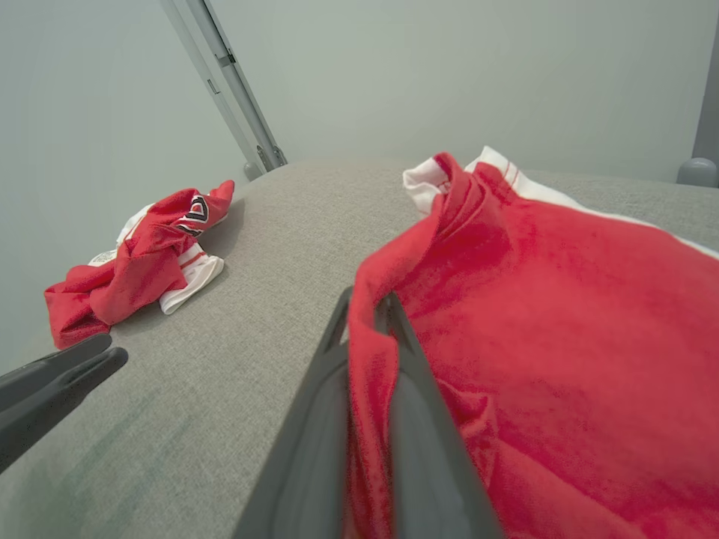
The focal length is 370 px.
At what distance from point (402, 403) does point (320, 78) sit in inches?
33.31

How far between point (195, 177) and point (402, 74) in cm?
54.7

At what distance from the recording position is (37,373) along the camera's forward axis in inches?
7.97

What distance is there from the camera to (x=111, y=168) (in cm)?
75.4

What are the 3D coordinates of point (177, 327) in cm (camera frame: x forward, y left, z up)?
(29.9, 14.8, -4.7)

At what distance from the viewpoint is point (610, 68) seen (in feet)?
1.472

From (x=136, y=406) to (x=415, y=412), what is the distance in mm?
256

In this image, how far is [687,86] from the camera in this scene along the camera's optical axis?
41.1 centimetres

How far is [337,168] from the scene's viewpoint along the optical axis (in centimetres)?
46.4

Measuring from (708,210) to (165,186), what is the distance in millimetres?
922

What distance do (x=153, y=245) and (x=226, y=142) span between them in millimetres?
731

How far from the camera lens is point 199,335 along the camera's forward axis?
0.281 metres

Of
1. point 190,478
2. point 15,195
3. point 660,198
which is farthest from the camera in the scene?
point 15,195

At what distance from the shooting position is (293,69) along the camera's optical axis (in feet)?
2.708

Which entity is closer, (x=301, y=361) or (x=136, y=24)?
(x=301, y=361)

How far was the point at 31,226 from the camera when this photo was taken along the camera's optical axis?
2.178 ft

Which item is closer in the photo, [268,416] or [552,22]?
[268,416]

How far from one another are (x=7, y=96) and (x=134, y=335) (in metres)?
0.617

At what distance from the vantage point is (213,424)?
0.216 m

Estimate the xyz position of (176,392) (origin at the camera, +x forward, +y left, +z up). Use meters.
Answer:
(0.246, 0.123, -0.083)

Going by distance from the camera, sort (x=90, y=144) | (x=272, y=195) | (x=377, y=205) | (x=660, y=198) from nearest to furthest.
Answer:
1. (x=660, y=198)
2. (x=377, y=205)
3. (x=272, y=195)
4. (x=90, y=144)

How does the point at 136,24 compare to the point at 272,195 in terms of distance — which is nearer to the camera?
the point at 272,195

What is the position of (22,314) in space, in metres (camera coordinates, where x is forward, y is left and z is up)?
(0.662, 0.624, -0.084)
